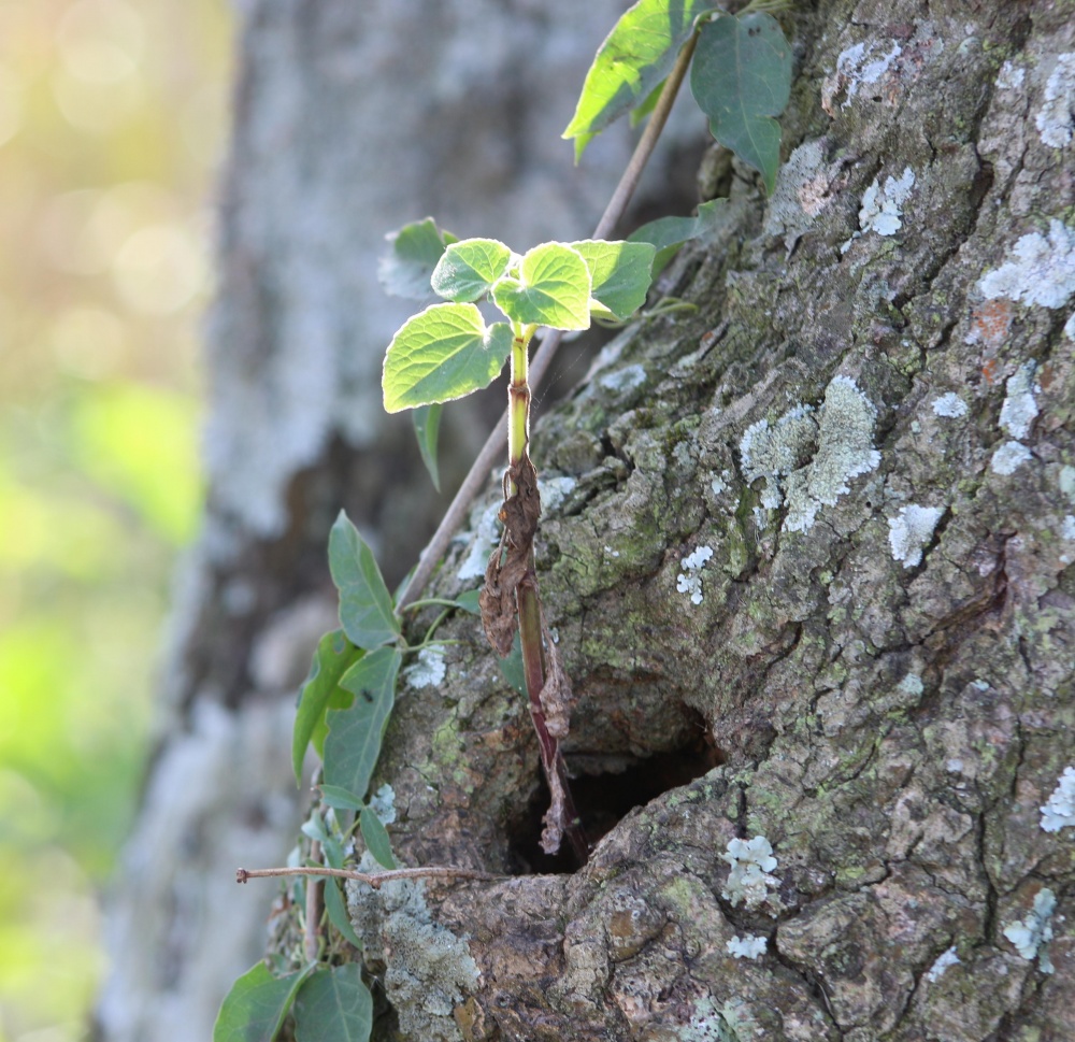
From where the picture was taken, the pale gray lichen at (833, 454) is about 40.7 centimeters away.
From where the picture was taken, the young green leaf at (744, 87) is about 43.1 centimeters away.
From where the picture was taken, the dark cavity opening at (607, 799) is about 49.2 centimeters away.
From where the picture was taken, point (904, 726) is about 38.5 centimeters away.
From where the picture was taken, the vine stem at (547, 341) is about 47.8 centimeters away.
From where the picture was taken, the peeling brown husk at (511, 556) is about 39.0 centimeters away.
